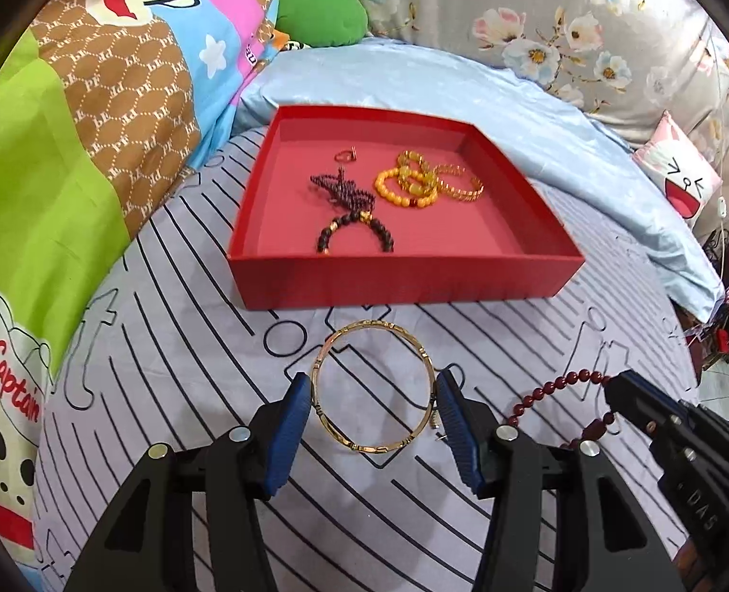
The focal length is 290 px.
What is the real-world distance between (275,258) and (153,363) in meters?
0.106

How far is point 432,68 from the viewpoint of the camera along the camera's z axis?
0.581 m

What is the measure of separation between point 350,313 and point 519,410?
123 mm

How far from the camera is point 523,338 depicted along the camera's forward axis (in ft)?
0.620

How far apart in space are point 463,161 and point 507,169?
0.085 metres

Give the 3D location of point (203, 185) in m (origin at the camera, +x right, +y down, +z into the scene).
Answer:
(-0.159, -0.108, 0.244)

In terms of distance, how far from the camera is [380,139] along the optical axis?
1.050ft

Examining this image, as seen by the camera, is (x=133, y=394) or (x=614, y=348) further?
(x=614, y=348)

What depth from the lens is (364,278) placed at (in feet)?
0.530

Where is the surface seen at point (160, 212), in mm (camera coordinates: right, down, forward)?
(-191, -79, 219)

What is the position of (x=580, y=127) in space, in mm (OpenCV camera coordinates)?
(683, -545, 633)

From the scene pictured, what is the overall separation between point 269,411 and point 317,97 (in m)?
0.388

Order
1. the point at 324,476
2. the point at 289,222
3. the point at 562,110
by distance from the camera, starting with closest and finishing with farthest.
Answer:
the point at 324,476, the point at 289,222, the point at 562,110

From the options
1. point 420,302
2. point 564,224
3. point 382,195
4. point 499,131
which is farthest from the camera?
point 499,131

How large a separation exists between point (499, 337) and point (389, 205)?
0.146m

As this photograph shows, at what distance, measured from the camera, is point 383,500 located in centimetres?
12.4

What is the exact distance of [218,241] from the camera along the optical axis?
0.204 meters

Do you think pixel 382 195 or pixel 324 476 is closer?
pixel 324 476

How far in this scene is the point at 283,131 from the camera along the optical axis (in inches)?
11.55

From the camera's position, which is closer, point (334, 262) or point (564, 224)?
point (334, 262)

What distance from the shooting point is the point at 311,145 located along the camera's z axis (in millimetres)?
304

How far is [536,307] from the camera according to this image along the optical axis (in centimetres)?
20.7

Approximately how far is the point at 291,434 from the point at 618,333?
296 millimetres
